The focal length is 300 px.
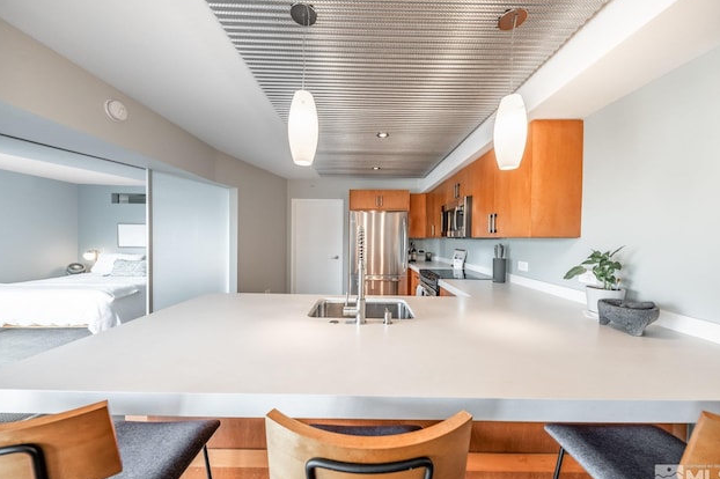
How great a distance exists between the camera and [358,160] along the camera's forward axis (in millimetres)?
3986

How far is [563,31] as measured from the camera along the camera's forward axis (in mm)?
1436

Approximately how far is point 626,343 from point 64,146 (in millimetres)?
3497

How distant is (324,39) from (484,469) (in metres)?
2.01

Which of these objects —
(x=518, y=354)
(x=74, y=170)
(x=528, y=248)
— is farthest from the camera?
(x=74, y=170)

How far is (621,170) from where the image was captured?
1687mm

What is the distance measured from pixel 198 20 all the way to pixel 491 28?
138 cm

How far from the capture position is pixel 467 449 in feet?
2.02

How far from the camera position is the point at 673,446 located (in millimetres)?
882

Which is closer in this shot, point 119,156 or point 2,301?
point 119,156

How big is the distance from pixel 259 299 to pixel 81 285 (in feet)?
12.7

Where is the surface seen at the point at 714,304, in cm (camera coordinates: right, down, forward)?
(147, 27, 123)

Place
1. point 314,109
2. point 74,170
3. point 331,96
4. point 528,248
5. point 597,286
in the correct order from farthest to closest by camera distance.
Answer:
point 74,170, point 528,248, point 331,96, point 597,286, point 314,109

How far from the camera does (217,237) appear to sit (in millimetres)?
4038

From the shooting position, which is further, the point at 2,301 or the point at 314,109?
the point at 2,301

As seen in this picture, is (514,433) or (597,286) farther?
(597,286)

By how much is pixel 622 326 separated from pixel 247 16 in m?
2.20

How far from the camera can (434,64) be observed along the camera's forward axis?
1743 millimetres

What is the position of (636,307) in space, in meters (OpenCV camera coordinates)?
(1.24, 0.30, 1.33)

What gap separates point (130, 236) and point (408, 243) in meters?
5.47

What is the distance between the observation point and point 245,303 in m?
1.85

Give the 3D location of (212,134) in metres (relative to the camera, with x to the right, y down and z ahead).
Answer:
(-1.52, -1.08, 3.12)

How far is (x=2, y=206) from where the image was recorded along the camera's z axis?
15.3 feet
